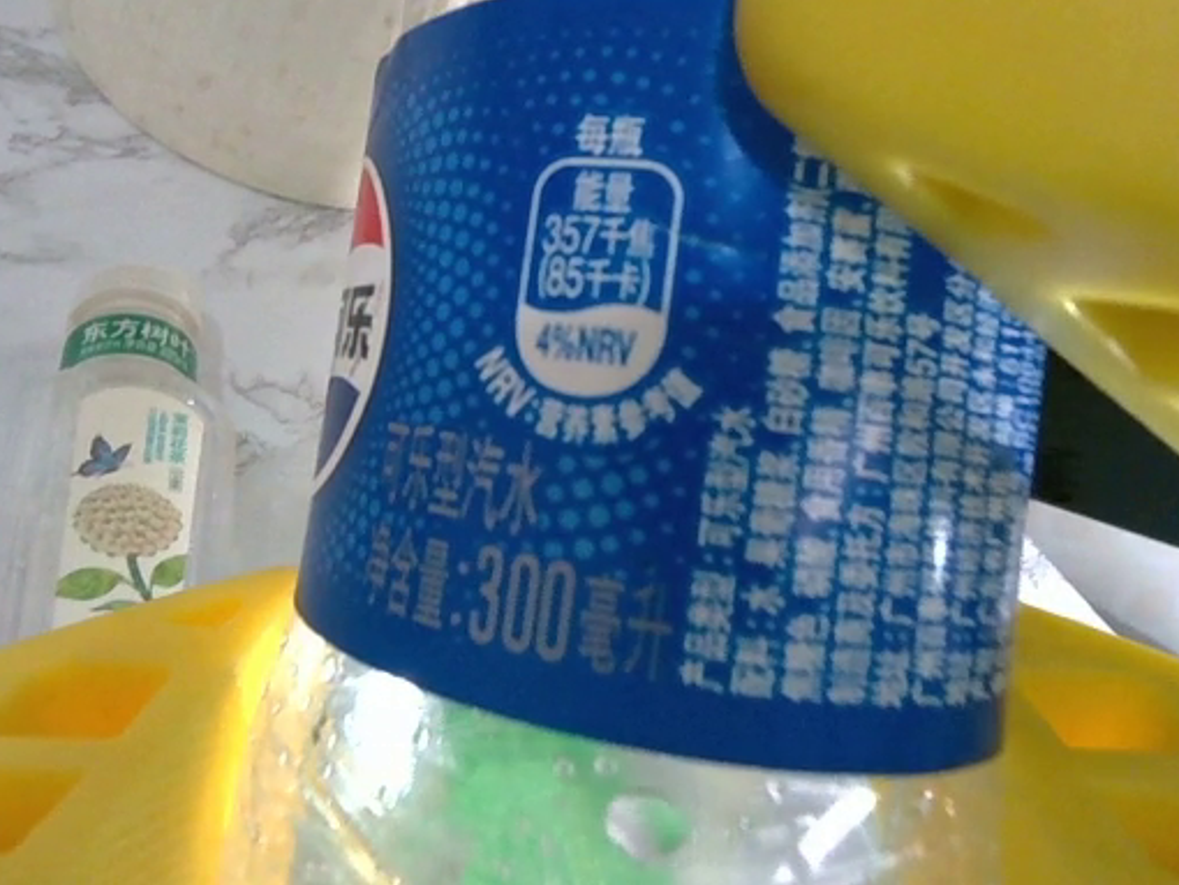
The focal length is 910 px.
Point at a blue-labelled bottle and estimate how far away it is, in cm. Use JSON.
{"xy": [660, 571], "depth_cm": 5.4}
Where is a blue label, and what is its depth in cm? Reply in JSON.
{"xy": [676, 460], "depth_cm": 5.4}
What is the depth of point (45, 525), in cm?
21.0
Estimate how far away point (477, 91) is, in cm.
6.2
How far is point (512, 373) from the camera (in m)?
0.058
